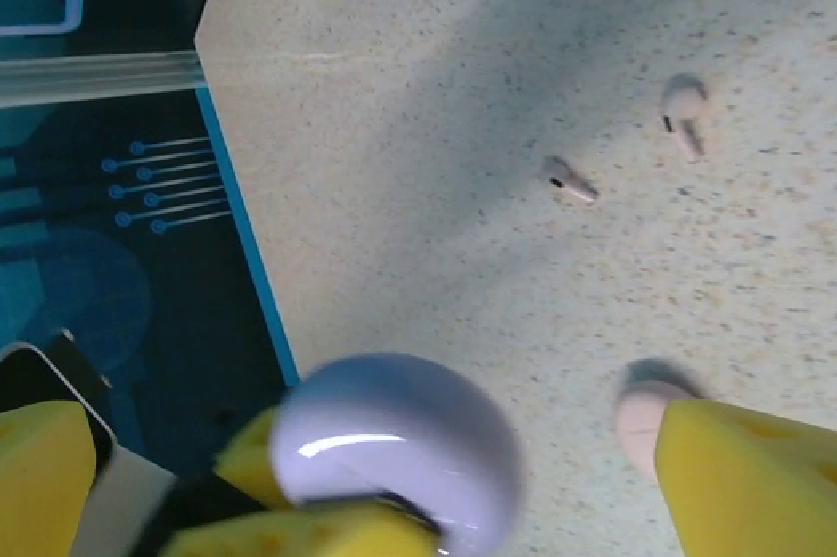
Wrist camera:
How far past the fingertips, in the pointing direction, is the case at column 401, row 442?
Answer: 8 millimetres
